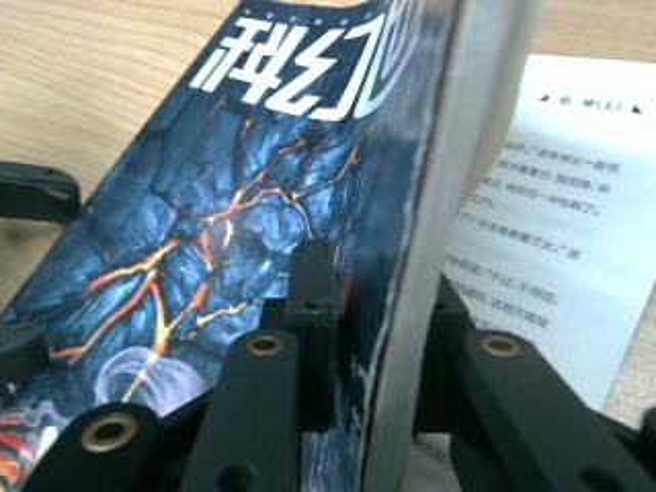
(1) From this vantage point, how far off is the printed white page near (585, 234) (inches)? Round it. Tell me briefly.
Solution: Roughly 5 inches.
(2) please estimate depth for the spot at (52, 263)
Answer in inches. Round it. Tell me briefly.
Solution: 7 inches from the camera.
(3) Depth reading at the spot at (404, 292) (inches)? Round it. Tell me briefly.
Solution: About 2 inches from the camera.
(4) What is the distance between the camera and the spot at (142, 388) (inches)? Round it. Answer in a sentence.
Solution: The depth is 5 inches.
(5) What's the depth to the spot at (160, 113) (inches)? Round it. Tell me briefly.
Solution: 7 inches.
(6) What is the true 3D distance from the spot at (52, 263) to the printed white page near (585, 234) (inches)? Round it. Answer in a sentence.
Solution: It's about 7 inches.
